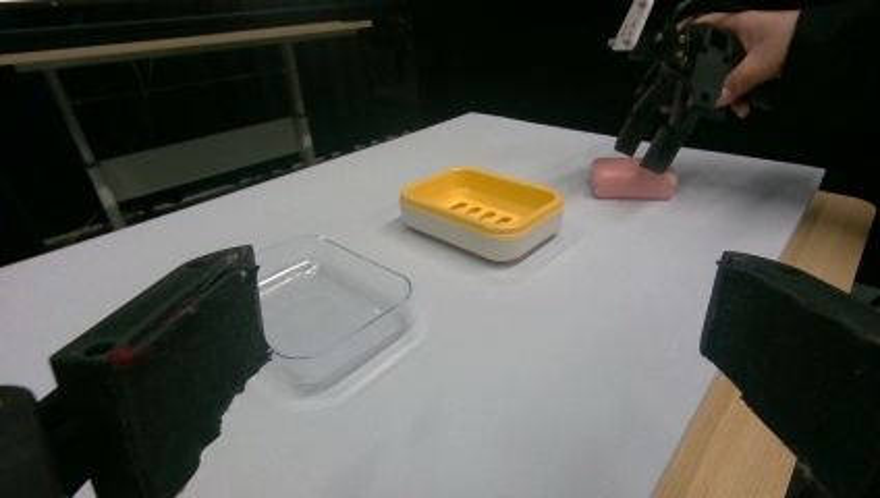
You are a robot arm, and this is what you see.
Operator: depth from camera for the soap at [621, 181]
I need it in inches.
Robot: 17 inches
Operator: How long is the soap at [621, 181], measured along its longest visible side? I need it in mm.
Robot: 79 millimeters
